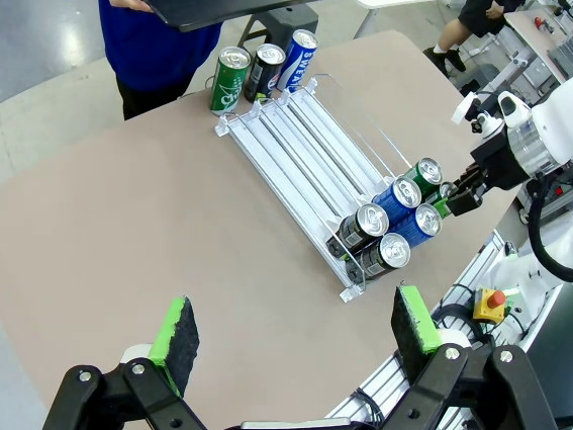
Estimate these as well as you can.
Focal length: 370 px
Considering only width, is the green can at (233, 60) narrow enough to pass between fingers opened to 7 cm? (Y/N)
Y.
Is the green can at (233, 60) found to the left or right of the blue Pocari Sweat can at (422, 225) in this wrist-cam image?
Left.
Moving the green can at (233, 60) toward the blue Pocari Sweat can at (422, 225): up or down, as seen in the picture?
Down.
